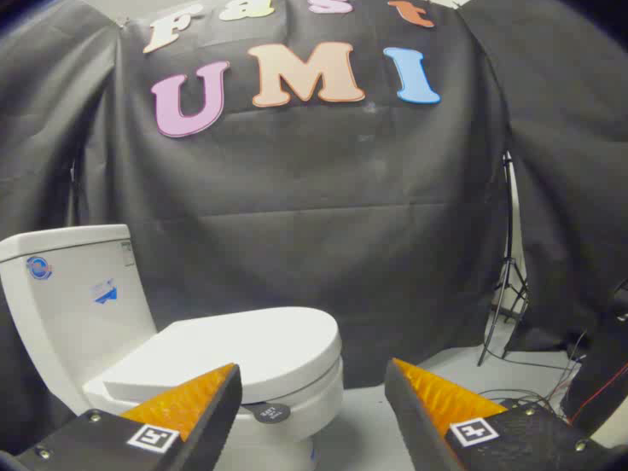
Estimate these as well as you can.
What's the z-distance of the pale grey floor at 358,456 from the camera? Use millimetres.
500 mm
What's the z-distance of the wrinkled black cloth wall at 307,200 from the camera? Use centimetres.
82.0 cm
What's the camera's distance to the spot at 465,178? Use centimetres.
81.3 cm
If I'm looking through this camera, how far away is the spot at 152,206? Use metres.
0.825 m
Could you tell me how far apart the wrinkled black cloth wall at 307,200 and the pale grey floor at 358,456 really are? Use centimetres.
84.9 cm
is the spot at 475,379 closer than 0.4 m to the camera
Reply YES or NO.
NO
